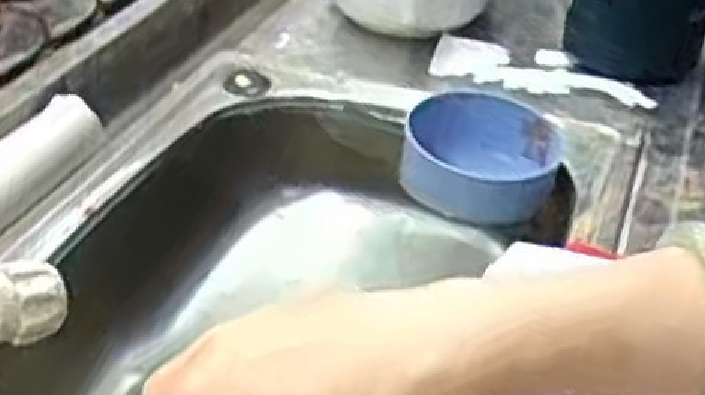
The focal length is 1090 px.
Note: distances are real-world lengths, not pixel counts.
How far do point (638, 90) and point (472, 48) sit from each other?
0.139 meters

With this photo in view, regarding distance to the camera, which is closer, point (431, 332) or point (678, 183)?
point (431, 332)

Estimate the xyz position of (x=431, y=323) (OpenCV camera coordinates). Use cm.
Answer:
(2.6, 4.1, 35.7)

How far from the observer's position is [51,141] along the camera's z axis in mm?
728

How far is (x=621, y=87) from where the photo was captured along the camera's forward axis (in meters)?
0.884

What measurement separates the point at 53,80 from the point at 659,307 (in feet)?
1.696

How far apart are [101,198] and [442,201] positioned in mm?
225

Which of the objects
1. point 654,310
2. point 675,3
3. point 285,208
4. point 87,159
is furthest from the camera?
point 675,3

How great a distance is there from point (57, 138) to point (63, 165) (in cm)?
1.9

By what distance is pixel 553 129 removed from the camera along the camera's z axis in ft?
2.623

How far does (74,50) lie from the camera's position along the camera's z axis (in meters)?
0.774

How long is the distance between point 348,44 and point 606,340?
64.9cm

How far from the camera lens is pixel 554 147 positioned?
0.802 metres

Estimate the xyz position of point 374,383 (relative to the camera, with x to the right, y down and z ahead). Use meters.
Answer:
(0.007, 0.061, 0.356)

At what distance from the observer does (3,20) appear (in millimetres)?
880

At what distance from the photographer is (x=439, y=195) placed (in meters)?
0.731

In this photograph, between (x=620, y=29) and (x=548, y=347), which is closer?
(x=548, y=347)

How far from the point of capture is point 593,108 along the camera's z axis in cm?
85.2

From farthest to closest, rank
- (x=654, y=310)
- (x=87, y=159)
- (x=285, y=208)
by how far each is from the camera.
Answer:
(x=285, y=208) > (x=87, y=159) > (x=654, y=310)

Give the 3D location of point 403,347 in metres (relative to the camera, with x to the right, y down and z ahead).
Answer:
(0.016, 0.049, 0.354)

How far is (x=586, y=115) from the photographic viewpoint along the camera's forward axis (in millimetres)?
837

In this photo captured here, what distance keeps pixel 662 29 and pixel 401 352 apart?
24.40 inches

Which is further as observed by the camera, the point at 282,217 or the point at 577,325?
the point at 282,217
